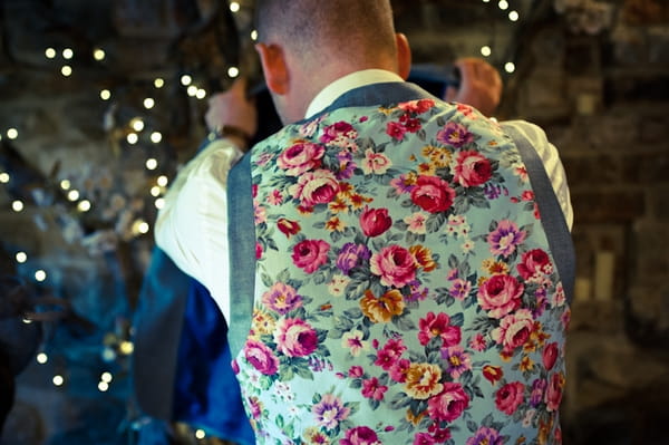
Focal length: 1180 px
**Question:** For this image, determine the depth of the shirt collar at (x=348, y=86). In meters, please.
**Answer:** 1.49

